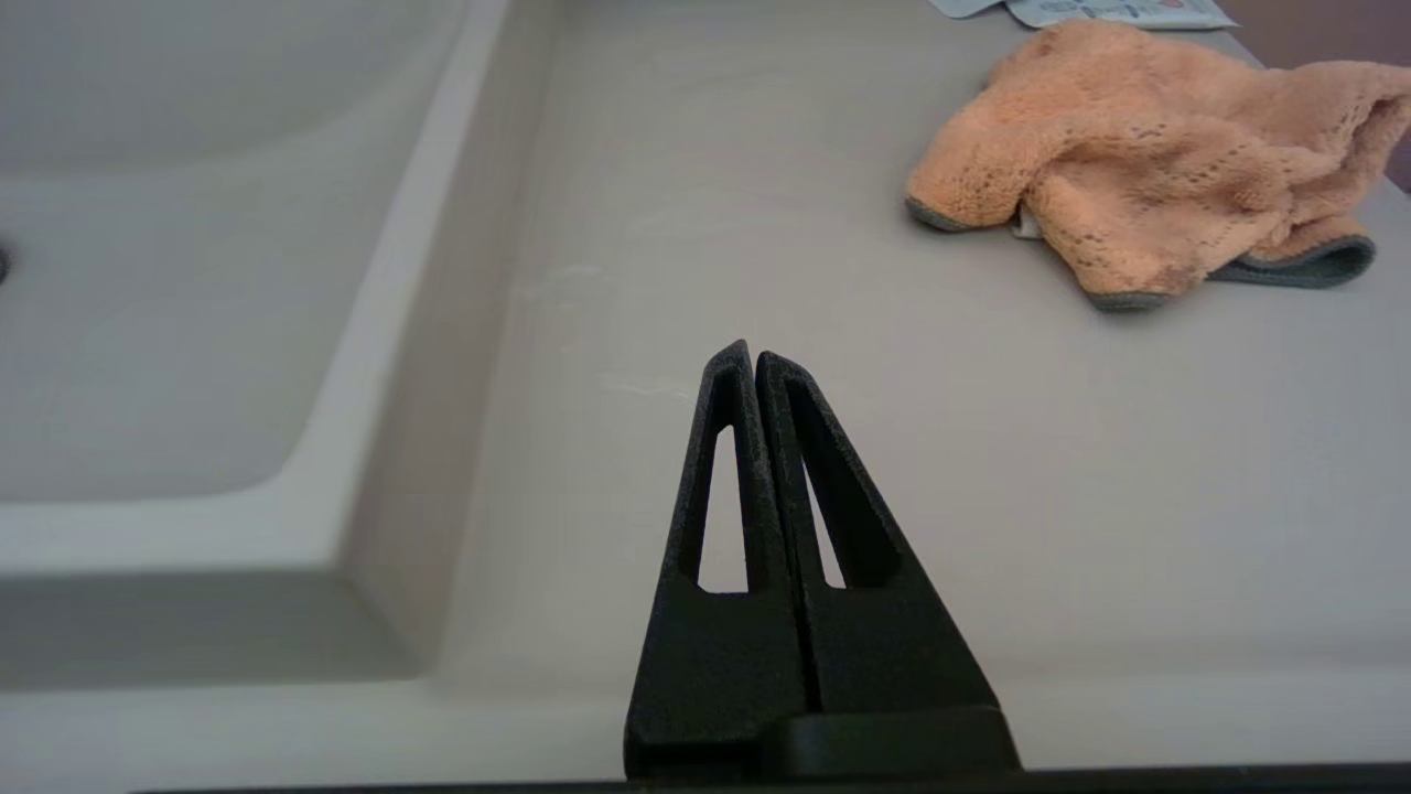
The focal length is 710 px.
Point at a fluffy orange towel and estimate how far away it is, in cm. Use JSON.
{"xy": [1193, 163], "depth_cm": 25.0}
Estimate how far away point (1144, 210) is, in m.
0.256
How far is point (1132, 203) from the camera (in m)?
0.257
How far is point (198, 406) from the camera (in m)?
0.251
